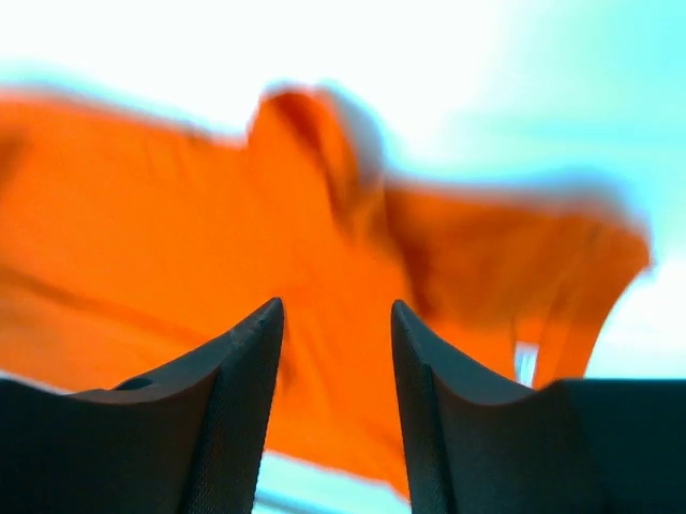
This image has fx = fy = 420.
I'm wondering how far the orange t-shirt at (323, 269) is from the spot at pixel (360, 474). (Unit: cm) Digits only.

18.5

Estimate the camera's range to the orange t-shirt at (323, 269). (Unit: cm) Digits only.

26.6

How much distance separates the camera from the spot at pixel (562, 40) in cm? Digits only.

18.8

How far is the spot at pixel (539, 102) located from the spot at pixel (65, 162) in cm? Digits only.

30.1

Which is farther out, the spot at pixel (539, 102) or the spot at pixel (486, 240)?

spot at pixel (486, 240)

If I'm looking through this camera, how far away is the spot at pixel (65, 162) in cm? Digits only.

28.8

